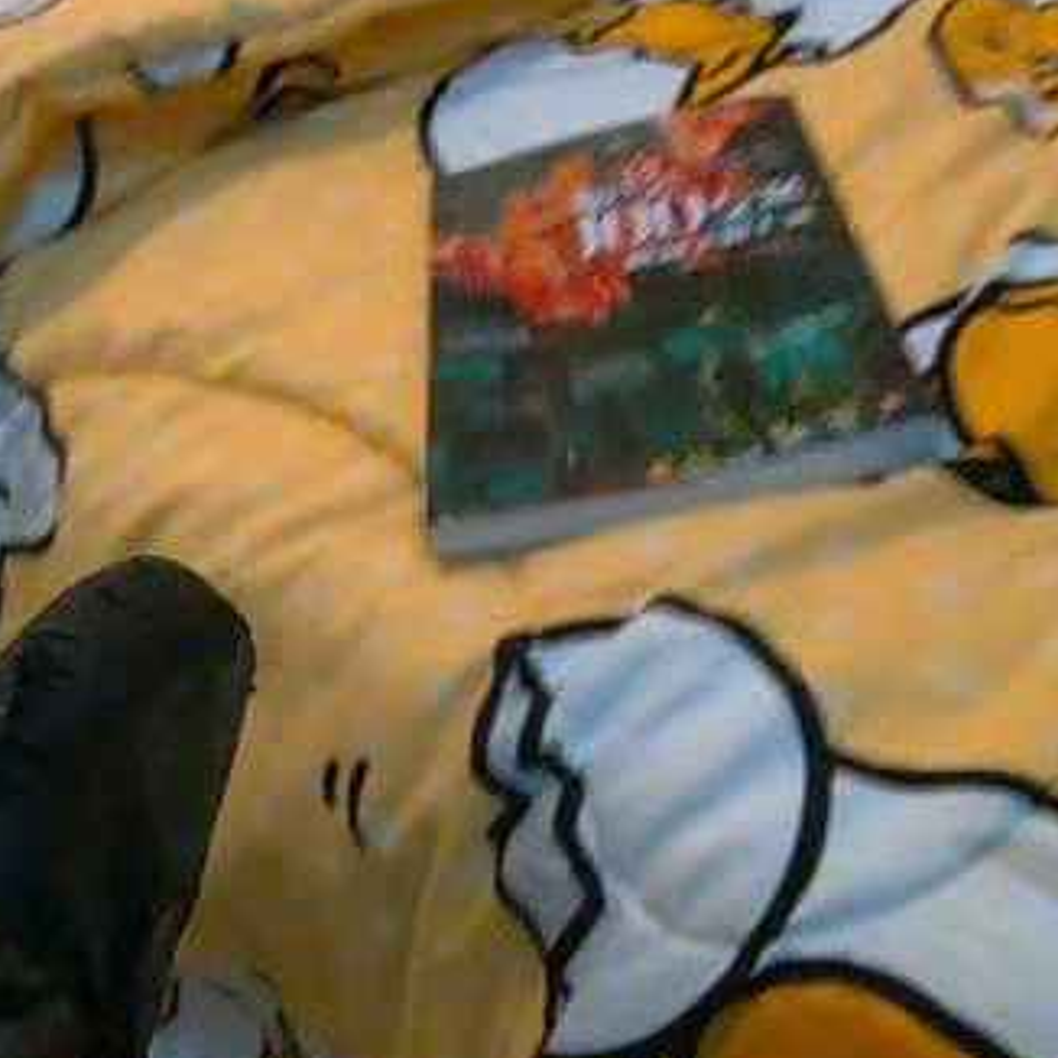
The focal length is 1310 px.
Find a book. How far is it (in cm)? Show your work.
Position in the image: (640, 319)
Edges: (434, 366), (872, 274)
Size in pixels = sqrt((872 - 434)**2 + (366 - 274)**2) = 448 px
True size ~ 13.4 cm
Distance = focal length * true size / size in pixels = 1310 * 13.4 / 448 = 39.2 cm
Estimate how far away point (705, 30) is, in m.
0.558
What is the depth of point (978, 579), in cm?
30.8
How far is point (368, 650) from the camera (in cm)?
34.0
